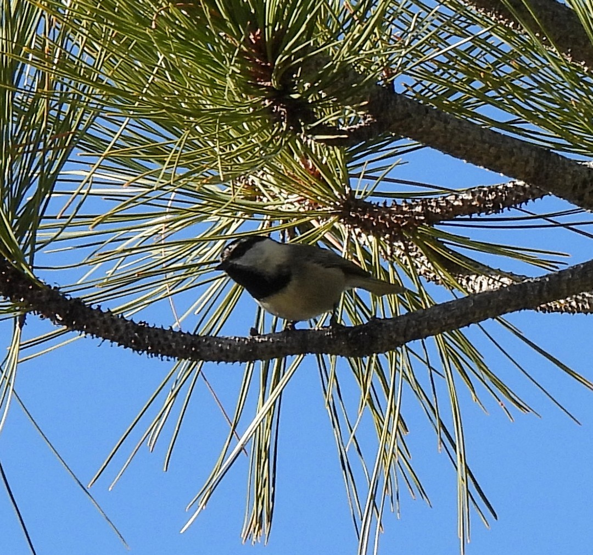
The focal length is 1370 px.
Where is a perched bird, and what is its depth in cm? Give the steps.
Position in the image: (296, 276)
Opposite edges: (221, 264), (401, 292)
Apparent span = √((401 − 221)² + (292 − 264)²) = 182 px
Real span ≈ 11.3 cm
Distance = focal length × real span ÷ apparent span = 1370 × 11.3 ÷ 182 = 85.1 cm
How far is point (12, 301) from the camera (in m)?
0.663
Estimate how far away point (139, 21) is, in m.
0.628
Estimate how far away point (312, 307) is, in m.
0.863
